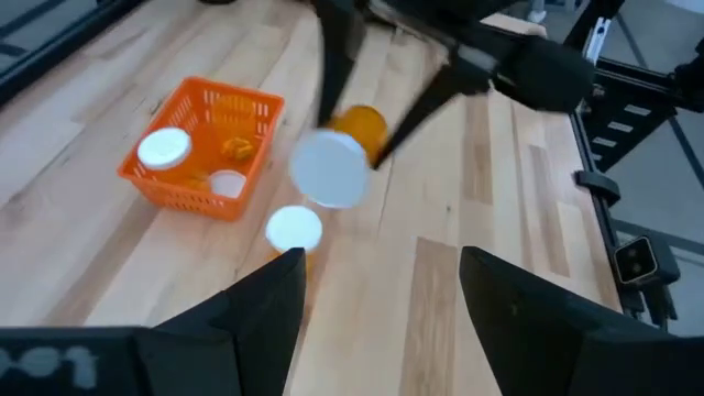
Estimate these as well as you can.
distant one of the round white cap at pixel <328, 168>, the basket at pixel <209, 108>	the basket
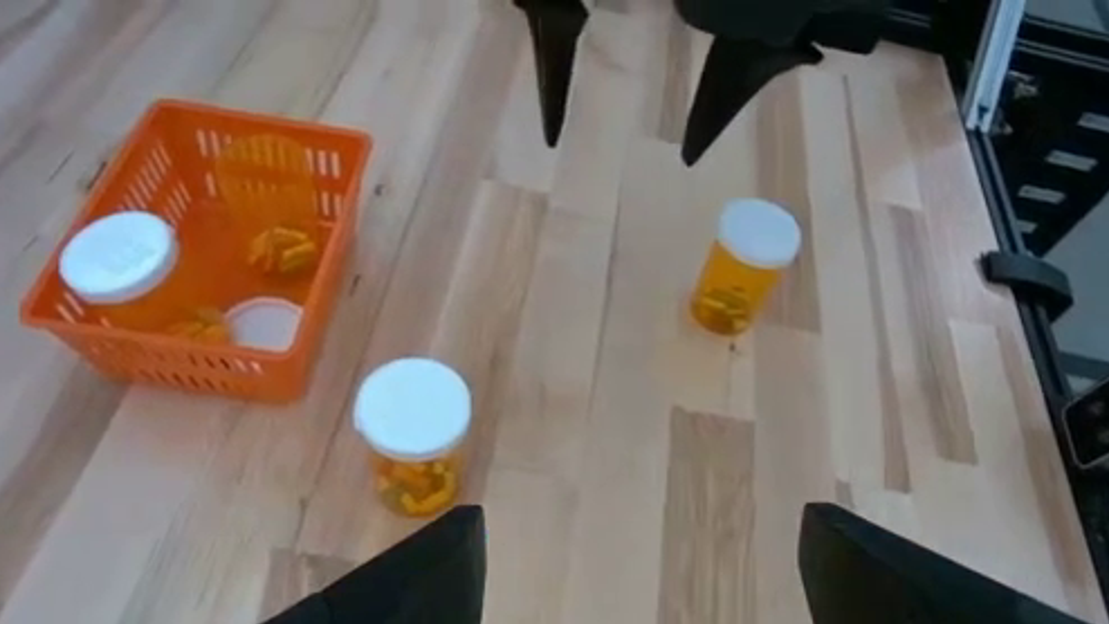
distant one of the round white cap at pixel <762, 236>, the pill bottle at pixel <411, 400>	the round white cap
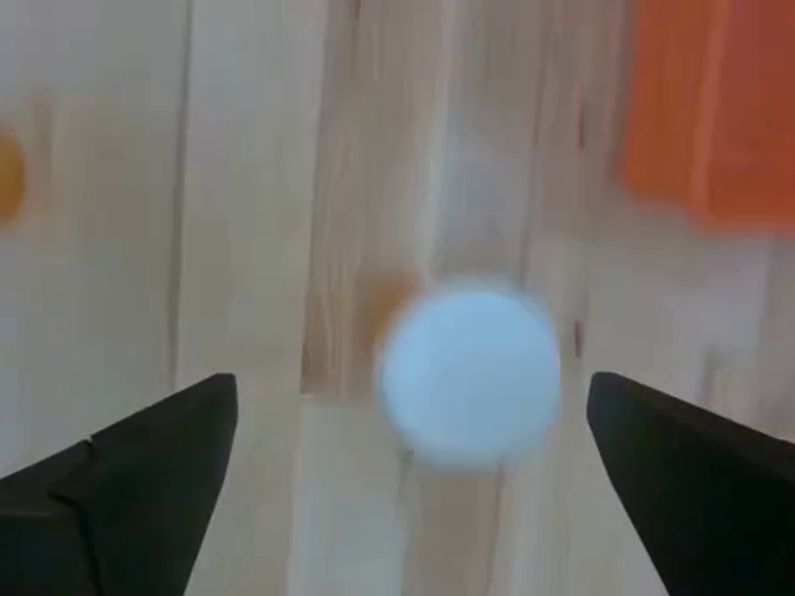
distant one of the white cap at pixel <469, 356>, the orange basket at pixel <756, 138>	the orange basket
